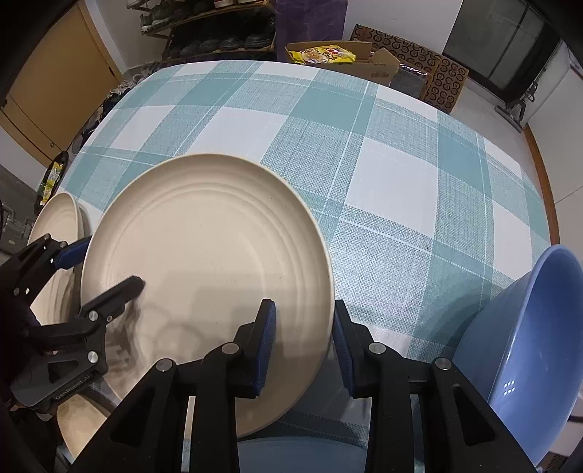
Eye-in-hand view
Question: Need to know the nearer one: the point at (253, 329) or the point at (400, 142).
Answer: point at (253, 329)

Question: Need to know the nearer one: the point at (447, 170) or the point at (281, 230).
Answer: point at (281, 230)

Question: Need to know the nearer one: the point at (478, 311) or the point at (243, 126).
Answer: point at (478, 311)

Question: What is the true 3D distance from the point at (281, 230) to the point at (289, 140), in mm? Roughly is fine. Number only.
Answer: 91

